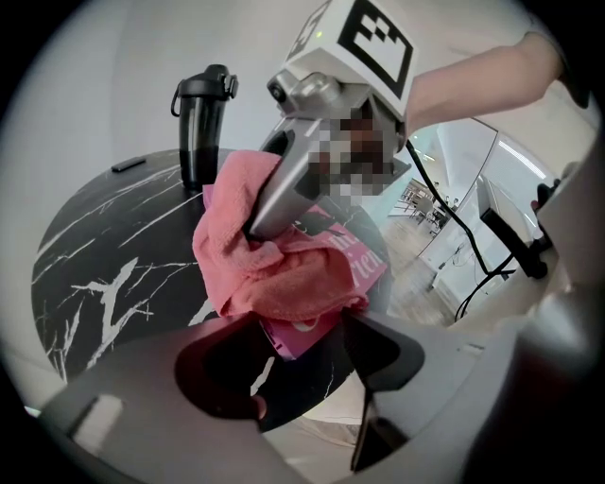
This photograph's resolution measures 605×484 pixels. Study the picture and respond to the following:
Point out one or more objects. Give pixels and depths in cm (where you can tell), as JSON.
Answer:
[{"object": "cloth", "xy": [273, 273], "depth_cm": 10.9}, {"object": "bottle", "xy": [199, 122]}, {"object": "book", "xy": [367, 262], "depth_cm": 16.8}]

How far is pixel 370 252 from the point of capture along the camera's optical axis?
0.186m

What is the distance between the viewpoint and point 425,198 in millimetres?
2612

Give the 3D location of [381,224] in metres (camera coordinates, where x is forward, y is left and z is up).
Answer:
(2.033, -1.219, 0.272)

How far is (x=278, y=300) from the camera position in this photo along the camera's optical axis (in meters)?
0.102

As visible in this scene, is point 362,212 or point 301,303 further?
point 362,212

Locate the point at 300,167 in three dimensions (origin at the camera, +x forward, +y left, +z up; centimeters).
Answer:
(9.3, 0.2, 5.2)

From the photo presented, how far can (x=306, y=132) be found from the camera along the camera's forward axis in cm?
9.5

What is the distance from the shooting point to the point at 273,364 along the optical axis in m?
0.086

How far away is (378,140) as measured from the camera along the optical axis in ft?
0.286

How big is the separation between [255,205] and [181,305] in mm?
108

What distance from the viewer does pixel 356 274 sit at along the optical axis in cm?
14.6

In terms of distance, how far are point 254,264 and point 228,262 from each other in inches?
0.77

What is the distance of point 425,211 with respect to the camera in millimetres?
2738

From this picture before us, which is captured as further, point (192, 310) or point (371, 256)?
point (371, 256)

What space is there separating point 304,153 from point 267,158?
0.034 metres

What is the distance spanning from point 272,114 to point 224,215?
33.92 inches

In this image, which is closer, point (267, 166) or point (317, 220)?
point (267, 166)
